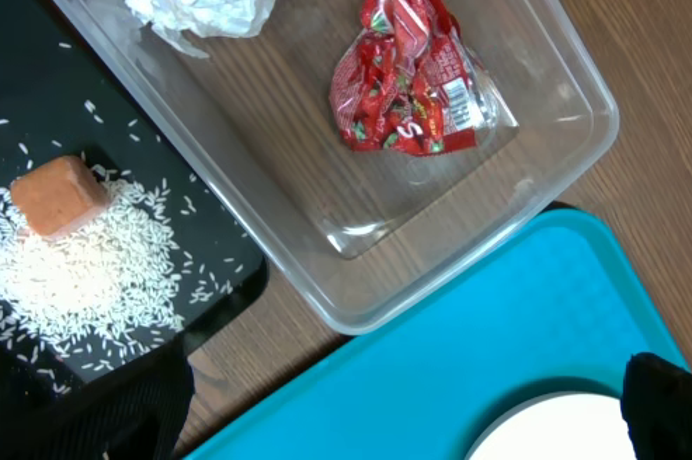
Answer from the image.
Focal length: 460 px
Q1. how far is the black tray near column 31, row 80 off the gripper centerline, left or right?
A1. 227 millimetres to the left

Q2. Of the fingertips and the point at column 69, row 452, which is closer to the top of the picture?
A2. the fingertips

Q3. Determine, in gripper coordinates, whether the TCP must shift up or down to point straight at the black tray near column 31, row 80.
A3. up

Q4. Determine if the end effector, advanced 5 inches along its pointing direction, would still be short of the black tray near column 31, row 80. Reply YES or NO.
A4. YES

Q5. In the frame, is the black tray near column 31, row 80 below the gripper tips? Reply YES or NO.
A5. NO

